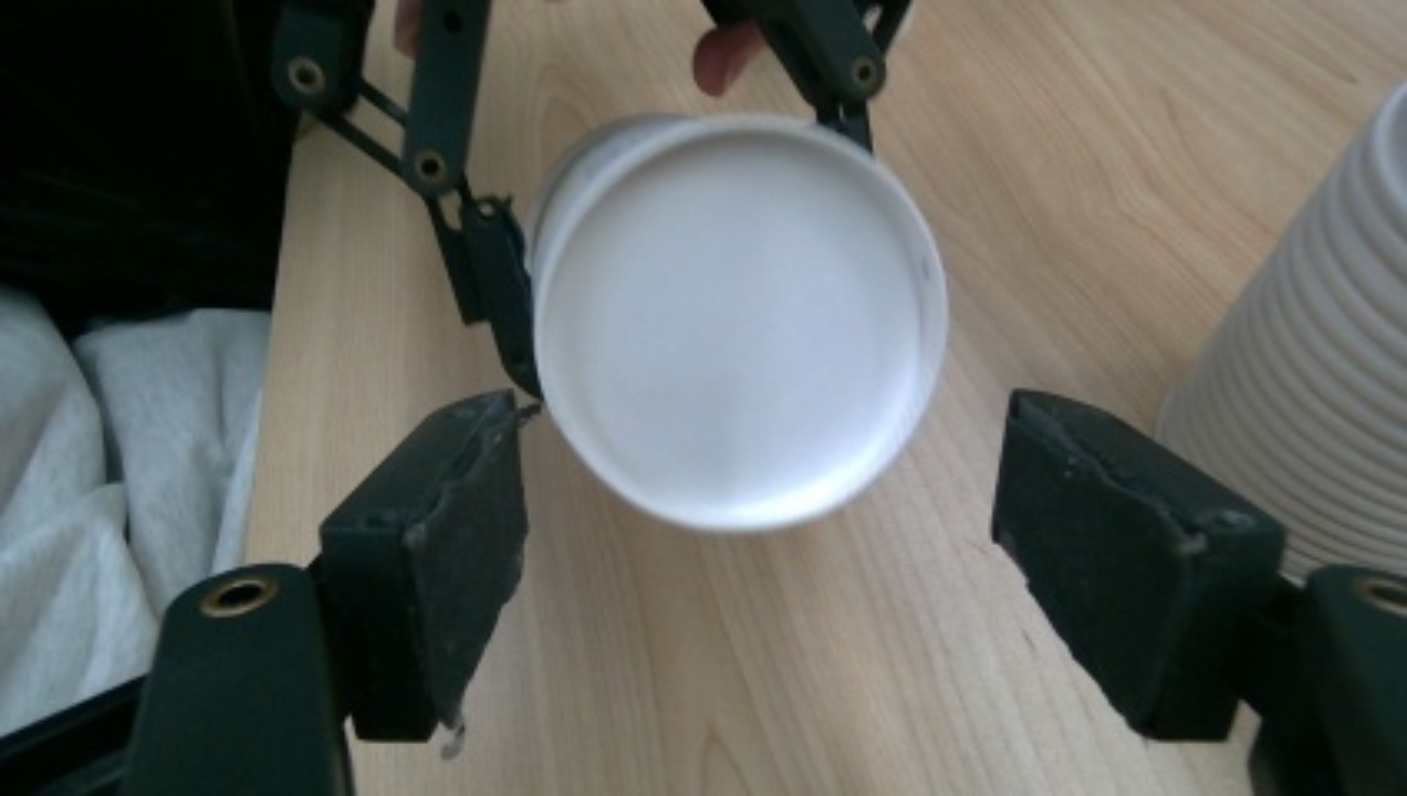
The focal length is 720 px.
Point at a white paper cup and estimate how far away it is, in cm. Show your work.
Location: (741, 326)
Edge pixels: (534, 328), (948, 316)
Apparent size = sqrt((948 - 534)^2 + (328 - 316)^2) = 414 px
True size ≈ 6.5 cm
Depth = focal length * true size / apparent size = 720 * 6.5 / 414 = 11.3 cm
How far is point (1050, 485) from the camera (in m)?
0.084
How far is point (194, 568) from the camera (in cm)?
22.3
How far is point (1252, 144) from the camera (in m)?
0.250
